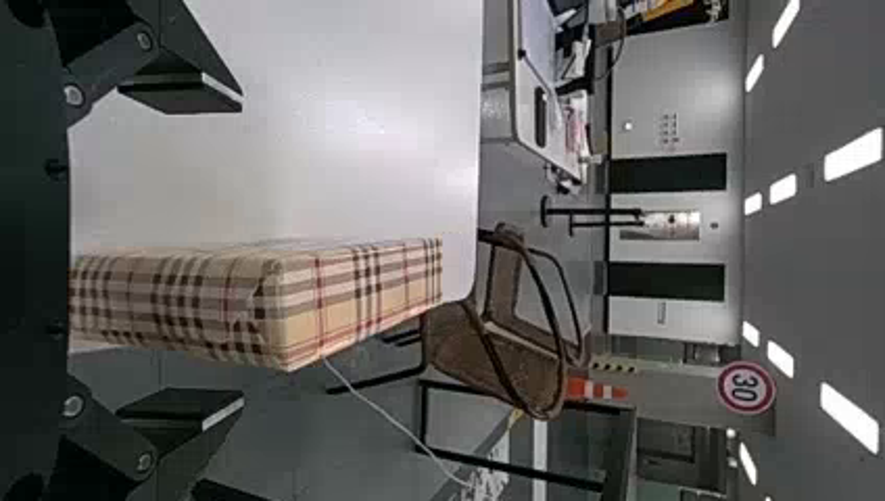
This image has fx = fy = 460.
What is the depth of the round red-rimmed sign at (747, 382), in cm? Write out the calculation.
True size: about 46.5 cm
Edges: (747, 362), (747, 414)
Apparent size = 414 - 362 = 52 px
Depth = focal length * true size / apparent size = 460 * 46.5 / 52 = 411.3 cm
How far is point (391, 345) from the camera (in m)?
1.973
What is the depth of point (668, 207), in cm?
946.1
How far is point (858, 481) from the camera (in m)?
3.995
